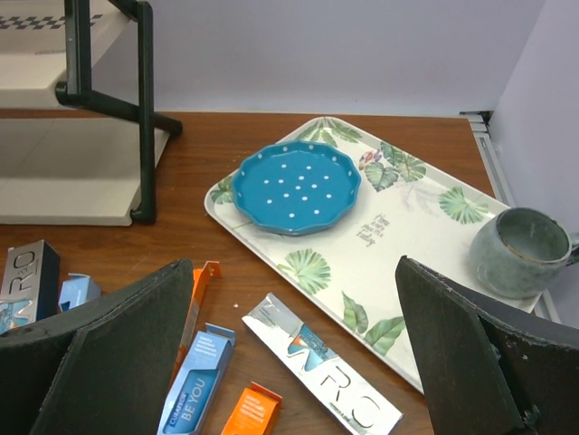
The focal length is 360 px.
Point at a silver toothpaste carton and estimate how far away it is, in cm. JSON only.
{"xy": [355, 402], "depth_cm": 34.0}
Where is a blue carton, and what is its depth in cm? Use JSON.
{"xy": [79, 289], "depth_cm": 43.2}
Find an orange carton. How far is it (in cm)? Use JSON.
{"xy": [256, 412], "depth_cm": 34.5}
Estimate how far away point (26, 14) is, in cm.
49.3
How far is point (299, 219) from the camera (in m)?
0.513
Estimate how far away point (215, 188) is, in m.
0.560
